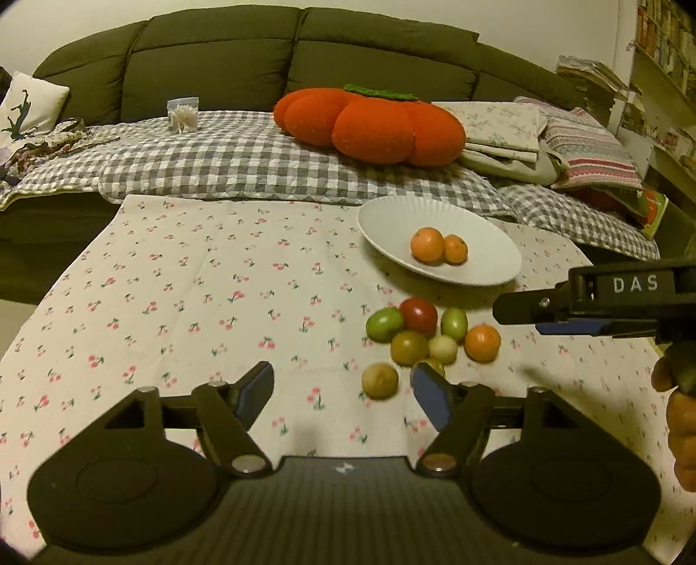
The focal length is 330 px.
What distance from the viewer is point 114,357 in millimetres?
218

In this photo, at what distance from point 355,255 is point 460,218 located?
0.178m

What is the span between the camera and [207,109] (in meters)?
0.796

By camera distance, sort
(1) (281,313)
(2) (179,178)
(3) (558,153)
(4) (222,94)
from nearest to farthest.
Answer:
(1) (281,313)
(2) (179,178)
(3) (558,153)
(4) (222,94)

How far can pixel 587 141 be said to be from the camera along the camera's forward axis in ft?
1.893

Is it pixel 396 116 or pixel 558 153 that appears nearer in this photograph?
pixel 396 116

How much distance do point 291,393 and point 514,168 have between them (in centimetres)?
66.5

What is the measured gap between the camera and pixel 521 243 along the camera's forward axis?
1.549 ft

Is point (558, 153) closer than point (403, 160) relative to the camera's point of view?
No

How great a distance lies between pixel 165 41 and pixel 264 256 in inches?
38.97

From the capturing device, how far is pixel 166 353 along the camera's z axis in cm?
23.3

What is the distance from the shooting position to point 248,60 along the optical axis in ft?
2.474

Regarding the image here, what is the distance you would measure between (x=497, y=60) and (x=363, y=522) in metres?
1.241

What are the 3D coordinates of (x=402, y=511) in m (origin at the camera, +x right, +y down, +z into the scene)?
(0.010, 0.038, 0.047)

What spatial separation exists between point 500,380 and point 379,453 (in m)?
0.132

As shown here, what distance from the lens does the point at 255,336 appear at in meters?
0.265

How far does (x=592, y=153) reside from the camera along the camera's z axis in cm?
56.4

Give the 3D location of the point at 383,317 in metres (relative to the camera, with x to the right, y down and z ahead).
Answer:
(0.033, 0.021, 0.270)

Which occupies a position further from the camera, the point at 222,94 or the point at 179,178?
the point at 222,94

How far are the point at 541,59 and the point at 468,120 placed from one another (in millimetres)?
803

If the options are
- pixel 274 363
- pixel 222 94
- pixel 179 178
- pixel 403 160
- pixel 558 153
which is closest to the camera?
pixel 274 363

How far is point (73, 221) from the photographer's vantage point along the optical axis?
0.435 m

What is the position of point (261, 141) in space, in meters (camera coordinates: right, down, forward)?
(-0.138, -0.251, 0.488)
